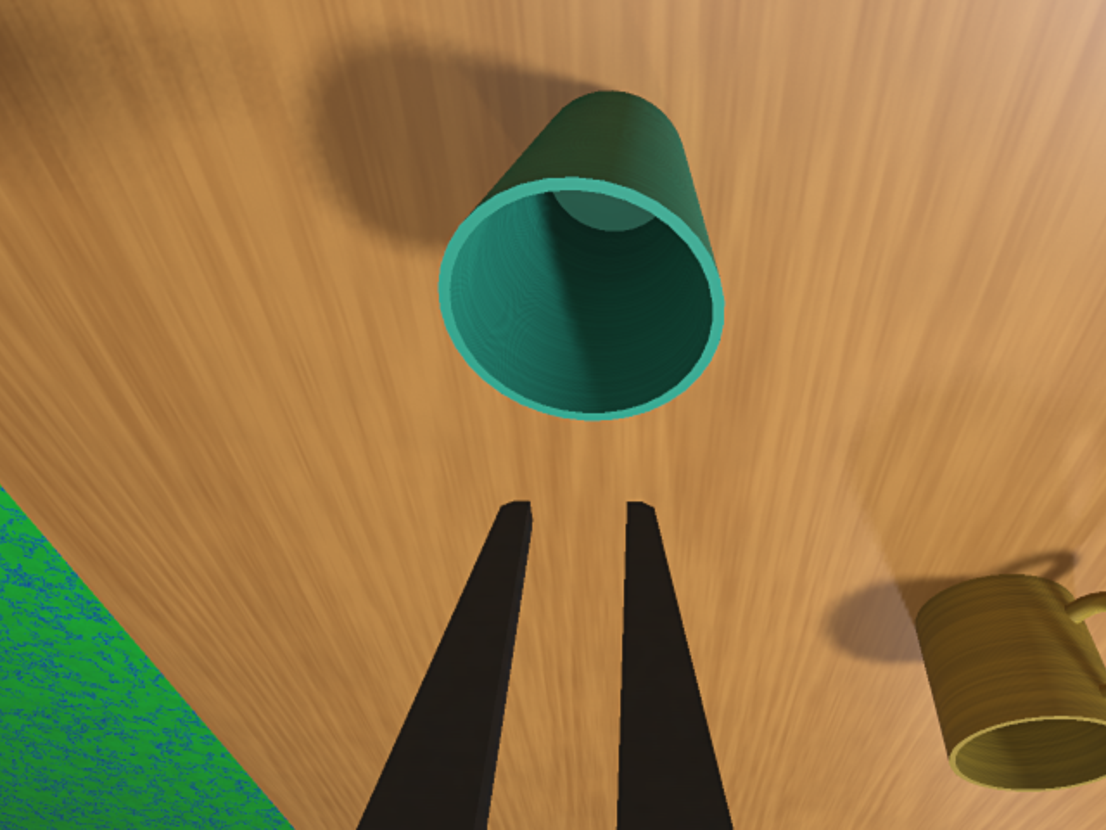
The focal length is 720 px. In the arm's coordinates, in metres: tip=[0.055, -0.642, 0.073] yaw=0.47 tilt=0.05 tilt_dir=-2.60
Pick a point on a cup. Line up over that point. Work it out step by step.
Cup: pixel (588, 268)
Spot straight below the gripper: (642, 116)
Error right in the picture ≈ -0.017 m
Error up in the picture ≈ -0.045 m
Picture right, in the arm's axes = (cos(yaw), sin(yaw)) = (cos(0.47), sin(0.47)) = (0.892, 0.453)
Picture up, in the arm's axes = (-sin(yaw), cos(yaw)) = (-0.453, 0.892)
Move = error right × picture right + error up × picture up = -0.017 × (0.892, 0.453) + (-0.045) × (-0.453, 0.892) = (0.005, -0.048) m
Goal = tip + move = (0.055, -0.642) + (0.005, -0.048) = (0.060, -0.690) m
Length of the move = √(0.005² + (-0.048)²) = 0.048 m
Lined up already (within 0.02 m)? 0.048 ≥ 0.02, so no
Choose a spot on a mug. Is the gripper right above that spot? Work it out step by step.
Mug: pixel (1032, 673)
Spot straight below the gripper: (642, 116)
Error right in the picture ≈ 0.191 m
Error up in the picture ≈ -0.244 m
Picture right, in the arm's axes = (cos(yaw), sin(yaw)) = (cos(0.47), sin(0.47)) = (0.892, 0.453)
Picture up, in the arm's axes = (-sin(yaw), cos(yaw)) = (-0.453, 0.892)
Move = error right × picture right + error up × picture up = 0.191 × (0.892, 0.453) + (-0.244) × (-0.453, 0.892) = (0.281, -0.131) m
Goal = tip + move = (0.055, -0.642) + (0.281, -0.131) = (0.336, -0.773) m
Length of the move = √(0.281² + (-0.131)²) = 0.310 m
Lined up (within 0.02 m)? 0.310 ≥ 0.02, so no
